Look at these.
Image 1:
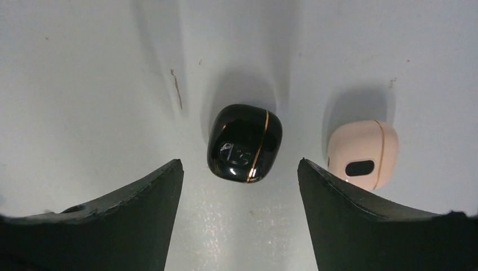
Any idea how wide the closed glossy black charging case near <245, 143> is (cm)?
4.4cm

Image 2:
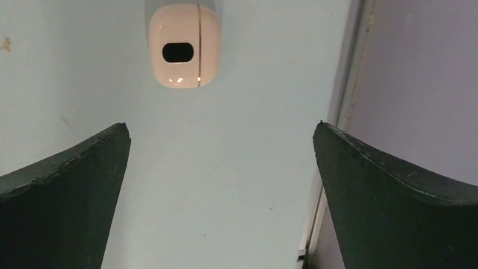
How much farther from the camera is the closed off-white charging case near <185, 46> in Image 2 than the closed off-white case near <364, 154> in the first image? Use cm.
3.8cm

